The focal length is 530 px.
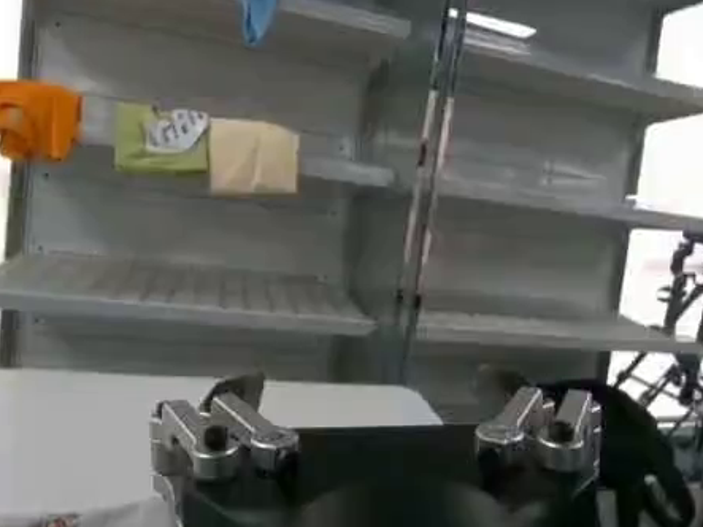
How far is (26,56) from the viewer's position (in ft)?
4.520

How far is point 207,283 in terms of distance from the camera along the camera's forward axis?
137.9 cm

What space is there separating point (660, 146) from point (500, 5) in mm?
771

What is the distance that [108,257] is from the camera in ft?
4.869

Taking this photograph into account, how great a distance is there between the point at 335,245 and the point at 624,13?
1.208 meters

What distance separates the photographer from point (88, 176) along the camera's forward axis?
1.437 m

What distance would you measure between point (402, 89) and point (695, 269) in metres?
1.324

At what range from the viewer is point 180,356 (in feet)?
5.070

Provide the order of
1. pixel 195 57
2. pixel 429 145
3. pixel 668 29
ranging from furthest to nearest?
pixel 668 29 > pixel 195 57 > pixel 429 145

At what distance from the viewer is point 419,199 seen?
1.139 m

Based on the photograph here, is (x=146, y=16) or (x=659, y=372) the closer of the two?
(x=146, y=16)

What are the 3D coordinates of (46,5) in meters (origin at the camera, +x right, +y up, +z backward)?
(-0.791, 0.668, -1.368)

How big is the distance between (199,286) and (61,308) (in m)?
0.329

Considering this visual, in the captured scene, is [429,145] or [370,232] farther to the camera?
[370,232]

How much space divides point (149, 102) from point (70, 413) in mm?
1125

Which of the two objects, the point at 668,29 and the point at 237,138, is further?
the point at 668,29

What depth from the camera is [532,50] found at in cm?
132.8

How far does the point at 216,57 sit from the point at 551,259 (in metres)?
1.244

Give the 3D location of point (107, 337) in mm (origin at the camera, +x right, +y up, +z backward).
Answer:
(-695, -210, -1493)

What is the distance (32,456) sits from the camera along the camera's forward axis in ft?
1.514

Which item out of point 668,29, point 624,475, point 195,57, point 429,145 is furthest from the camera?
point 668,29

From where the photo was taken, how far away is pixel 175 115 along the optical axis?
1.122 m

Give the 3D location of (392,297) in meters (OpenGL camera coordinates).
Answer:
(0.095, -0.079, -1.216)
